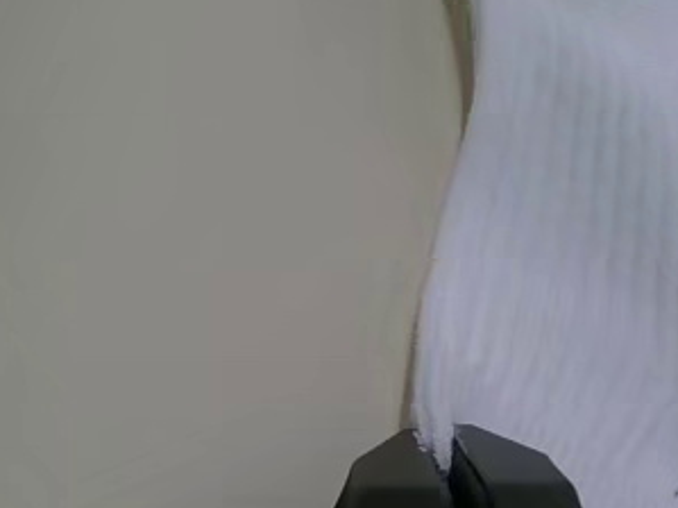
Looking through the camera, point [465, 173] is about 12 cm away.
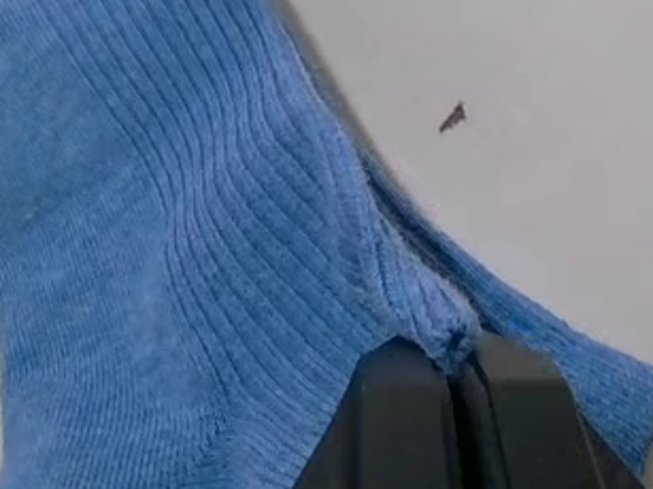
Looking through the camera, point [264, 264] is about 12 cm away.
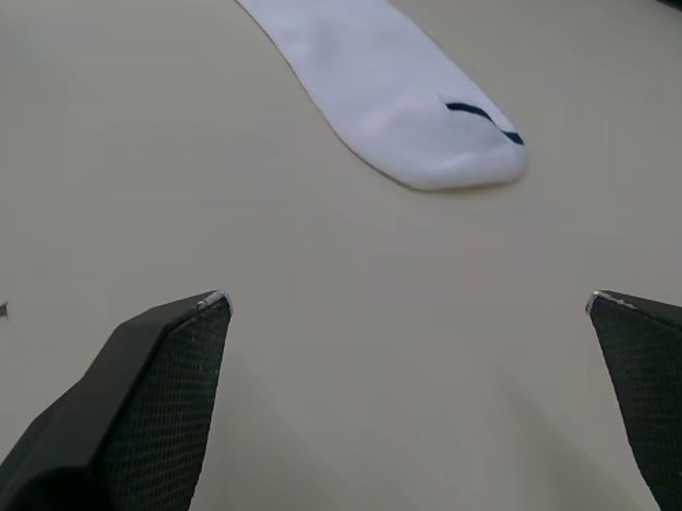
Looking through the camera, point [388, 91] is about 24 cm away.
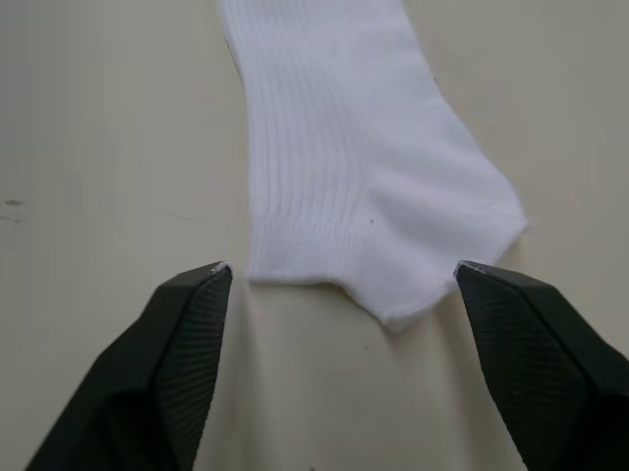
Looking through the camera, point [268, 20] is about 16 cm away.
